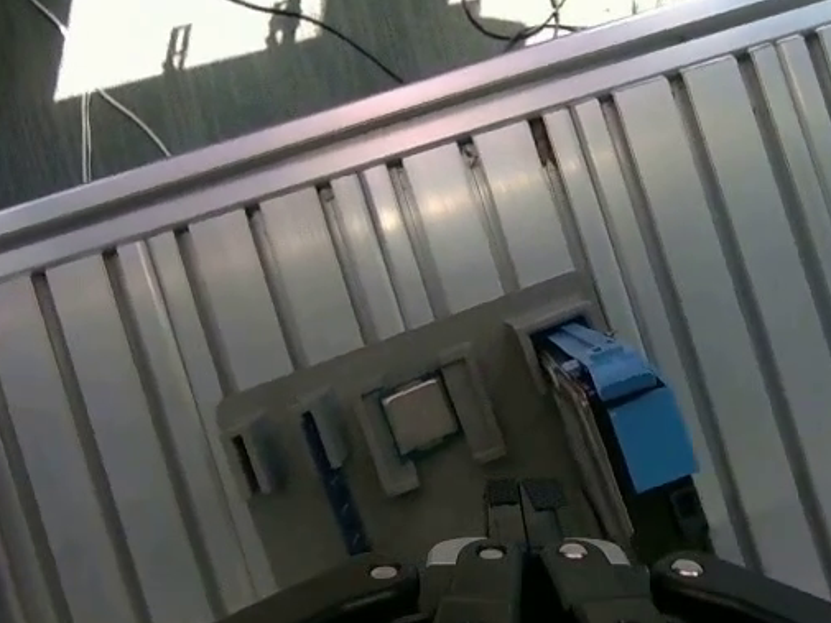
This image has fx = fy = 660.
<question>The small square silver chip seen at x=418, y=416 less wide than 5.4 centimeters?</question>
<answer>yes</answer>
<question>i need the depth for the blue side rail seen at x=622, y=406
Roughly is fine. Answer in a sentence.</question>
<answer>The estimated depth of the blue side rail seen at x=622, y=406 from the camera is 19 centimeters.</answer>
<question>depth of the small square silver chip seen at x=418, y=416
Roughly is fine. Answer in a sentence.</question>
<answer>From the viewpoint of this photo, the small square silver chip seen at x=418, y=416 is 33 centimeters away.</answer>
